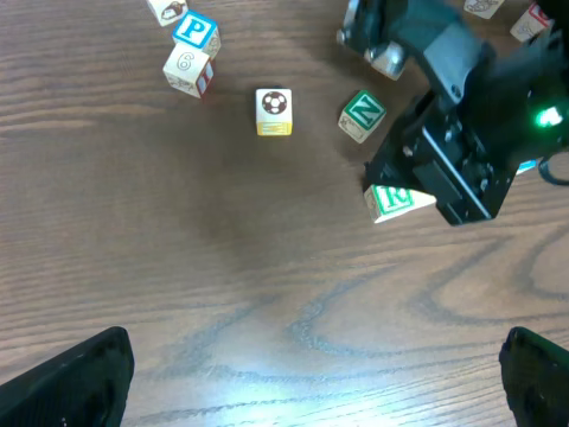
measured depth of pixel (472, 125) (centimeters): 19
pixel (219, 298) camera distance (centimeters): 32
pixel (45, 144) or pixel (381, 18) nearer camera: pixel (381, 18)
pixel (312, 324) z distance from camera (centimeters): 32
